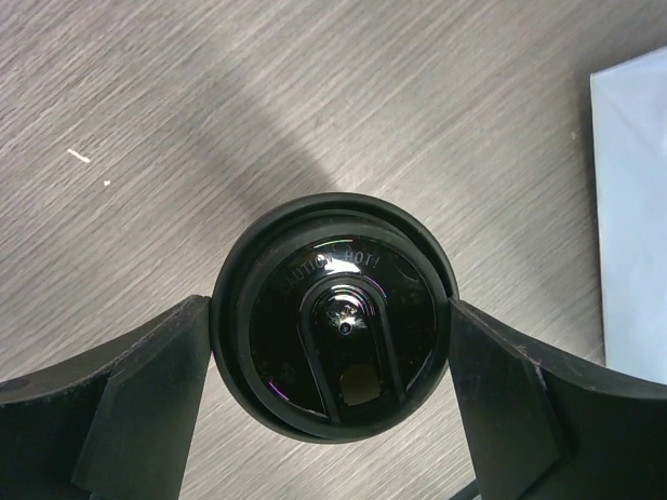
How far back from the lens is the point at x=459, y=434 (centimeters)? 29.9 centimeters
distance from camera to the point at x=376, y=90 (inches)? 9.0 inches
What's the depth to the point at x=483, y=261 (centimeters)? 26.6 centimeters
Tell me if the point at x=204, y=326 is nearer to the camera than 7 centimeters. no
